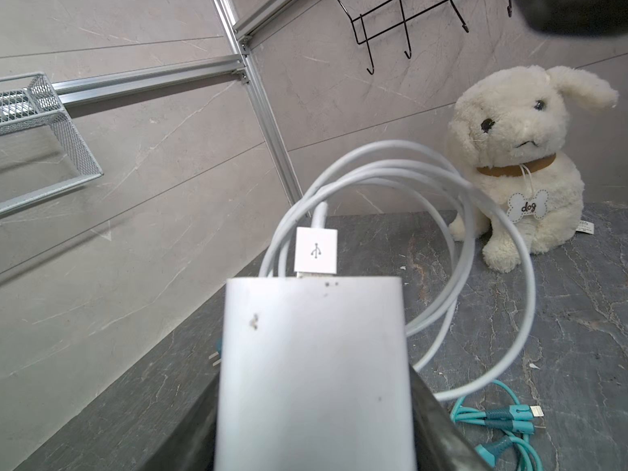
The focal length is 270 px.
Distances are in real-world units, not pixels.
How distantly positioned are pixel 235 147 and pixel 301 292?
68.6 centimetres

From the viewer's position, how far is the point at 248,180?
0.717 m

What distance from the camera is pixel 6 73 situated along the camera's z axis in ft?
1.301

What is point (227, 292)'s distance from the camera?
0.239ft

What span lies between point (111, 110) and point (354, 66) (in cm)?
47.8

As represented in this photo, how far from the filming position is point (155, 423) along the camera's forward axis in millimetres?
366

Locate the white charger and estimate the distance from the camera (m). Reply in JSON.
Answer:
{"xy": [316, 374], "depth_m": 0.067}

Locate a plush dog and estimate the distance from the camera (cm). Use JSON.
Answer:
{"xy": [518, 163], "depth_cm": 31.4}

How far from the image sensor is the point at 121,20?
0.501 m

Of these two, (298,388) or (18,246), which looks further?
(18,246)

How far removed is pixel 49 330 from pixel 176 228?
24.4cm

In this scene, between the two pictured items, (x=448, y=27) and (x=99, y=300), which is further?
(x=99, y=300)

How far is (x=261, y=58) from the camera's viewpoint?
678mm

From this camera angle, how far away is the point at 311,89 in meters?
0.644

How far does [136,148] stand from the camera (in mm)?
524

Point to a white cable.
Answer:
(453, 246)

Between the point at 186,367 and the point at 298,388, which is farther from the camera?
the point at 186,367

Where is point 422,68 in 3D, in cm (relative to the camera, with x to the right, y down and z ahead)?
(20.5, -29.5, 49.8)

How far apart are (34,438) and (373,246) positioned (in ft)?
2.000

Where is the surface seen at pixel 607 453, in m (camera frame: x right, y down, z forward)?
(0.205, 0.142, 0.193)
